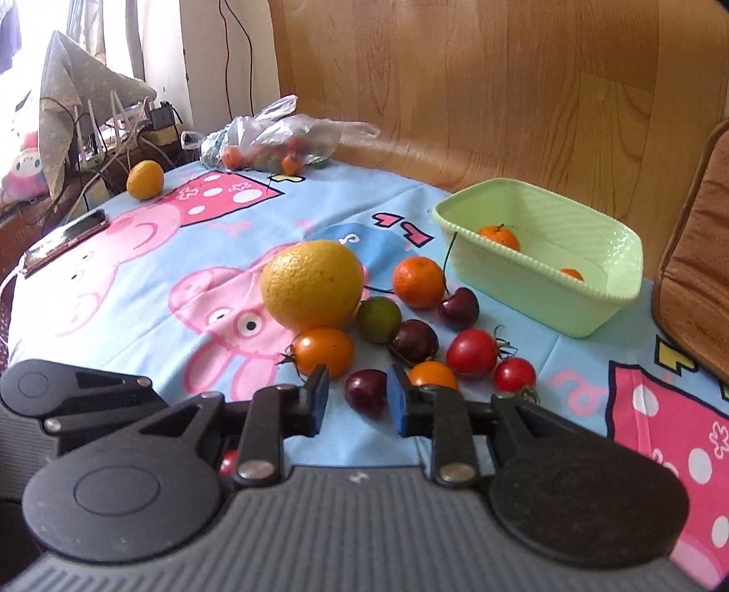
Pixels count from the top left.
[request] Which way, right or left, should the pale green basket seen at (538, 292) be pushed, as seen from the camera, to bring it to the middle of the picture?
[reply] Left.
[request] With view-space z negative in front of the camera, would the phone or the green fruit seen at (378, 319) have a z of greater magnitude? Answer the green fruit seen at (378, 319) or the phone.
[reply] The phone.
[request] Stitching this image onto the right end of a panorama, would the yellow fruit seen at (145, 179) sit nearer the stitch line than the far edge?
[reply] Yes.
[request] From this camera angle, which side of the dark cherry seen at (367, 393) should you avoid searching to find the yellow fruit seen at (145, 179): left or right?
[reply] Right.
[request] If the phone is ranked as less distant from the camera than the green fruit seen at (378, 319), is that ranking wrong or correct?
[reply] Wrong.
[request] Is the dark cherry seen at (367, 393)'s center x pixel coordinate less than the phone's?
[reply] No.
